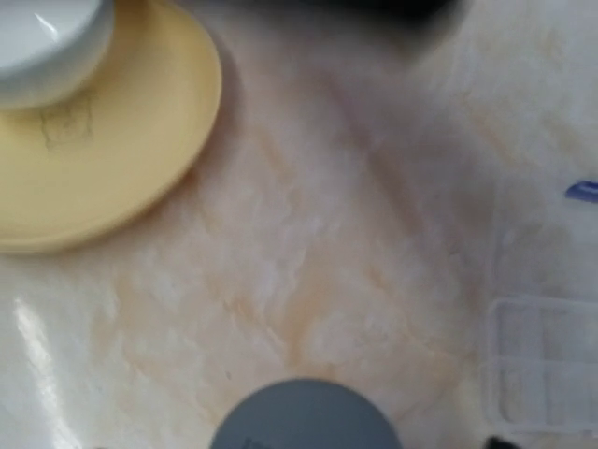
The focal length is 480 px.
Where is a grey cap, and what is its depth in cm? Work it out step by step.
Position in the image: (304, 413)
Opposite edges: (230, 414), (381, 414)
Span in pixels = 381 − 230 = 151 px
Actual span ≈ 3.9 cm
Distance = focal length × actual span / span in pixels = 480 × 3.9 / 151 = 12.4 cm
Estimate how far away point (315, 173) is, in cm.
27.7
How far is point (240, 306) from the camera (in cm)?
23.8
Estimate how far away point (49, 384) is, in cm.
21.4
